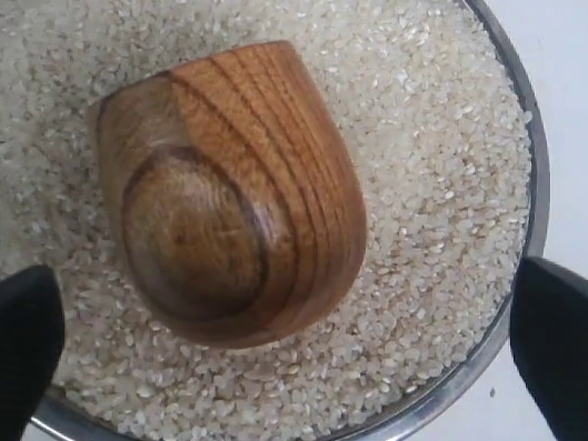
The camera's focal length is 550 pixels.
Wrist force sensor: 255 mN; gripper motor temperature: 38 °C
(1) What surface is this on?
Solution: The metal-rimmed container rests on a plain white surface.
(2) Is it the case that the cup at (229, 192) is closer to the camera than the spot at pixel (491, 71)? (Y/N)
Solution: Y.
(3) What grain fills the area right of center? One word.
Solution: Rice
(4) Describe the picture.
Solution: A rounded wooden cup lies upside down on uncooked rice in a round metal-rimmed container, with dark gripper fingertips at the left and right edges.
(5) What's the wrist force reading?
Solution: The wrist force sensor reads 255 mN.
